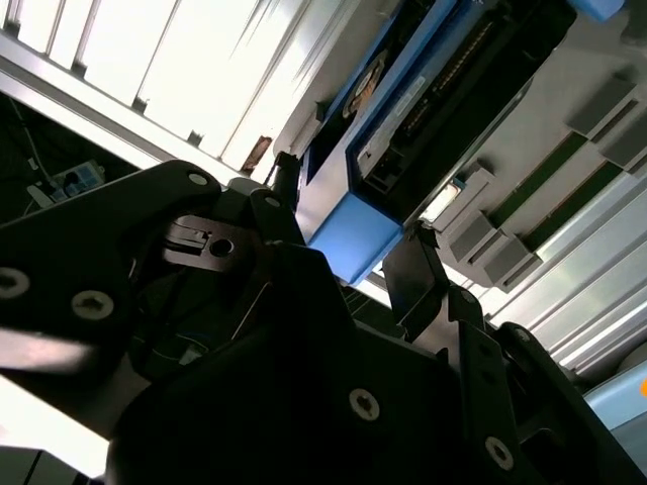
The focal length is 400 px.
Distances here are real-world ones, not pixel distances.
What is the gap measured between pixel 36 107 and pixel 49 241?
251mm

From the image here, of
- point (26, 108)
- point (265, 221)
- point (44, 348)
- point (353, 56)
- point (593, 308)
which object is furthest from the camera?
point (26, 108)

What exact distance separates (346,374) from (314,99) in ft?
0.703

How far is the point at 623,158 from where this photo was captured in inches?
9.79

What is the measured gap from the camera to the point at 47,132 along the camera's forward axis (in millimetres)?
1097

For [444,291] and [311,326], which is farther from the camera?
[444,291]

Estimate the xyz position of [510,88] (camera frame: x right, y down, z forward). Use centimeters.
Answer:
(4.9, -4.0, 10.3)

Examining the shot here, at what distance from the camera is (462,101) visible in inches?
4.18

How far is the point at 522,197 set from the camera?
10.94 inches

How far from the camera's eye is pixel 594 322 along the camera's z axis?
0.350m

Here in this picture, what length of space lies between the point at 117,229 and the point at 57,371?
0.091 ft

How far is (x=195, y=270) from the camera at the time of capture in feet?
0.337

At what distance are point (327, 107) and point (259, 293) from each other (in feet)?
0.594

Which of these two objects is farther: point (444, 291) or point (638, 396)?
point (638, 396)

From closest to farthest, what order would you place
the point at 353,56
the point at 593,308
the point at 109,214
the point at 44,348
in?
the point at 44,348, the point at 109,214, the point at 353,56, the point at 593,308

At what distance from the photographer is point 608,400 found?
1.148 ft

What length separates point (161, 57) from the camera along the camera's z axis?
24.2 cm

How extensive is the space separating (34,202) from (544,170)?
54.40 inches

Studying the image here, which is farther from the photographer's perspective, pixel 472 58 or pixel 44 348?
pixel 472 58

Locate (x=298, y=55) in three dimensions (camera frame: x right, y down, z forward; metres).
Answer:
(-0.014, -0.113, 0.241)

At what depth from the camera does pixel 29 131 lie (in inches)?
43.03

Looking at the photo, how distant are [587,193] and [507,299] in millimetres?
107

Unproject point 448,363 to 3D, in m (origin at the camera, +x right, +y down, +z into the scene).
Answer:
(0.028, 0.028, 0.090)
